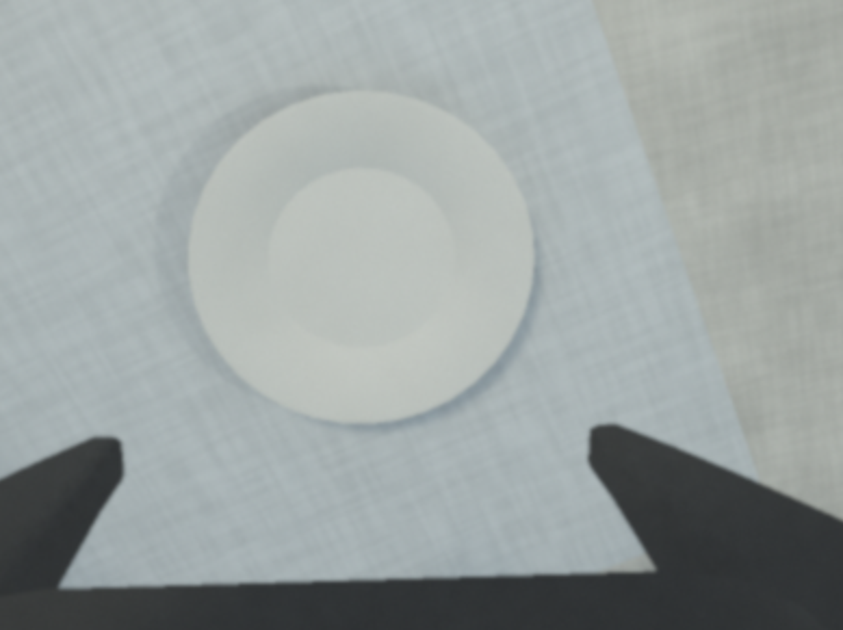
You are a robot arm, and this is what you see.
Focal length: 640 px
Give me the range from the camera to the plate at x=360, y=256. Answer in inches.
roughly 11.5 inches
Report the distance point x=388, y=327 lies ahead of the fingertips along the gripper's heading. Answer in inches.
roughly 7.6 inches
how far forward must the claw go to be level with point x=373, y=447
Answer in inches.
roughly 7.8 inches
